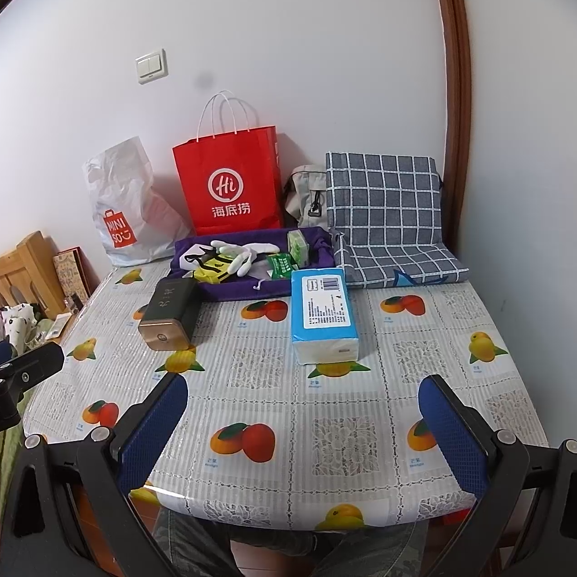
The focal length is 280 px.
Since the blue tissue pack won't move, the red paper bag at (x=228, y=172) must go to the right in the image to meet it.
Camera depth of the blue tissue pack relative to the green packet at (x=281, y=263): closer.
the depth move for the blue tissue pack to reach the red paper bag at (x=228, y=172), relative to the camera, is farther
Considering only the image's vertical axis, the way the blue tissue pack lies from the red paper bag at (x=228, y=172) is down.
